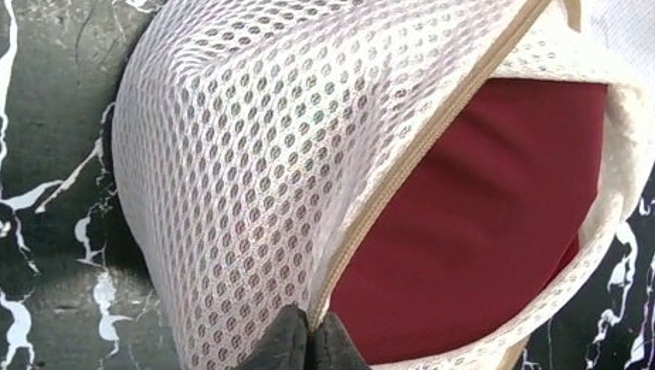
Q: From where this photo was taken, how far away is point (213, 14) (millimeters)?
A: 194 millimeters
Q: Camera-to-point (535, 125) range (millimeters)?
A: 197 millimeters
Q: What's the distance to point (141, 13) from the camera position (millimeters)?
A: 240 millimeters
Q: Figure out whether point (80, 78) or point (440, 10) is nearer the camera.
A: point (440, 10)
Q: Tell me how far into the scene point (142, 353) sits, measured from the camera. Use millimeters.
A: 252 millimeters
